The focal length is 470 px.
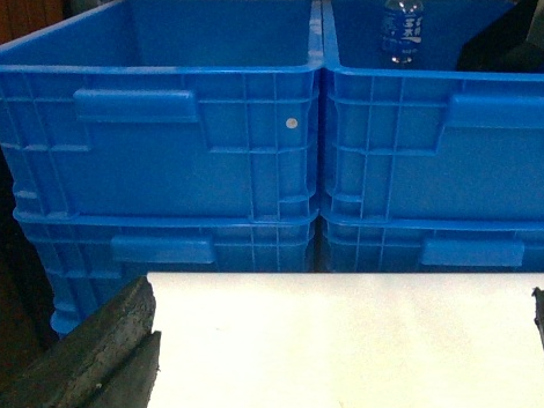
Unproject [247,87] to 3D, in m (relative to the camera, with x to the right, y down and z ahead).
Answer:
(-0.021, -0.099, 0.395)

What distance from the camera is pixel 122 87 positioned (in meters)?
0.399

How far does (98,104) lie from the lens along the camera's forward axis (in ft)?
1.317

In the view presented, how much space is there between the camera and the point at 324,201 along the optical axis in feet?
1.575

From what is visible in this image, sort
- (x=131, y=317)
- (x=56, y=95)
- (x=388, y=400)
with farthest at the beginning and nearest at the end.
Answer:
1. (x=56, y=95)
2. (x=388, y=400)
3. (x=131, y=317)

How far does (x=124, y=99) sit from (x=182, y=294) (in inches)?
7.48

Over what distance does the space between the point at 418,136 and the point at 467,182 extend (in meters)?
0.071

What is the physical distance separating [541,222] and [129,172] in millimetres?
408

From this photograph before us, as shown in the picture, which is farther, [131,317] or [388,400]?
[388,400]

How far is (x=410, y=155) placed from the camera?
42.5 centimetres

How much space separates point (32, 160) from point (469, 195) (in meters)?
0.416

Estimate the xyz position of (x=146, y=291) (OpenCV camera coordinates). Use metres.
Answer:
(-0.026, 0.018, 0.100)

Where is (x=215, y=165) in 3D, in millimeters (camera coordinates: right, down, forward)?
(-51, -36, 439)

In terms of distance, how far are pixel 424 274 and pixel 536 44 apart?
32.7 centimetres

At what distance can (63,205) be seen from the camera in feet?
1.571

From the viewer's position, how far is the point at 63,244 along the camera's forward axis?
50.5 cm

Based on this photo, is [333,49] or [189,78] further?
[333,49]

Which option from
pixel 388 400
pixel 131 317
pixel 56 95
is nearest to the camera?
pixel 131 317

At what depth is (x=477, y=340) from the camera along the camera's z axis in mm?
400

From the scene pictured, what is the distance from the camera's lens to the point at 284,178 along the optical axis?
0.447 meters

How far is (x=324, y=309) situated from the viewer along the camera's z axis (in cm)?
44.0

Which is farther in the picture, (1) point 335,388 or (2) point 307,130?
(2) point 307,130

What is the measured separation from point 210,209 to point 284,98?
13.8cm
